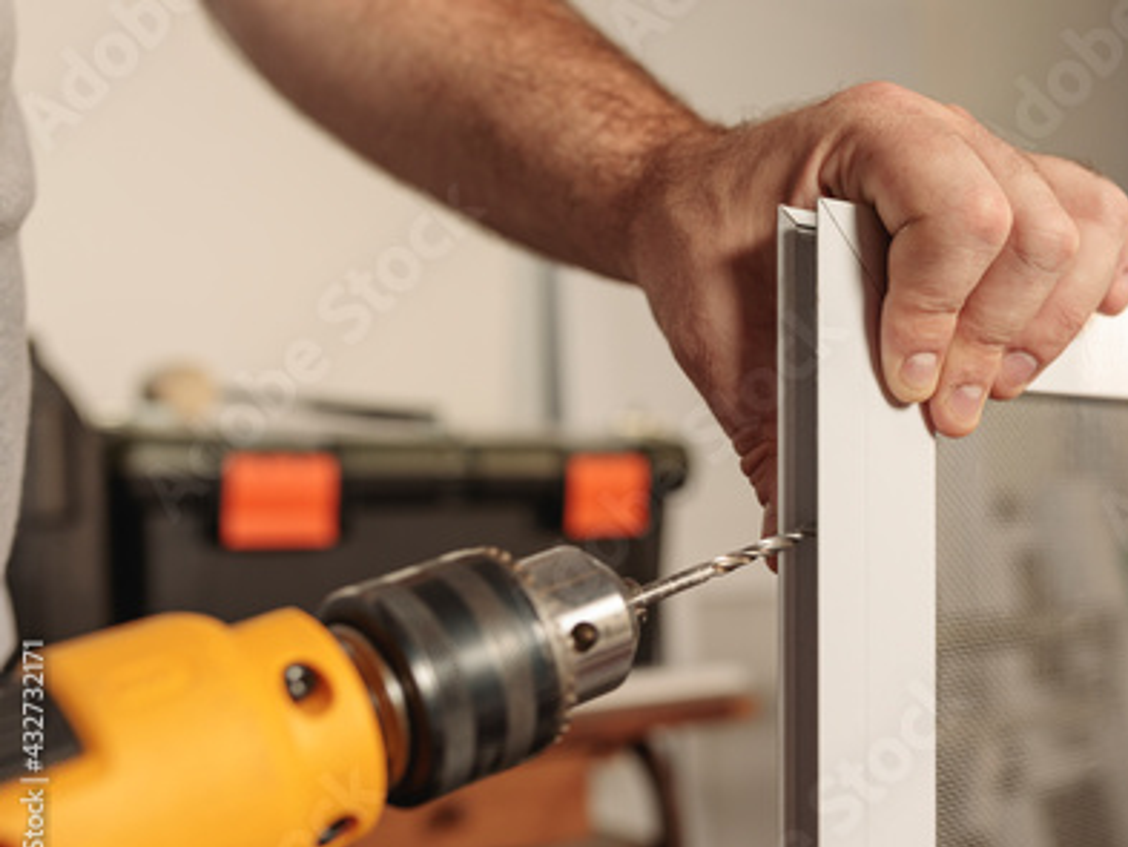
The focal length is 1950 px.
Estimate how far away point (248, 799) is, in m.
0.352
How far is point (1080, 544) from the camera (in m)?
0.459
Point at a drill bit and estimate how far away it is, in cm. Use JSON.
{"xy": [713, 569], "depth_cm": 41.2}
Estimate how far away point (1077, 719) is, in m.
0.455
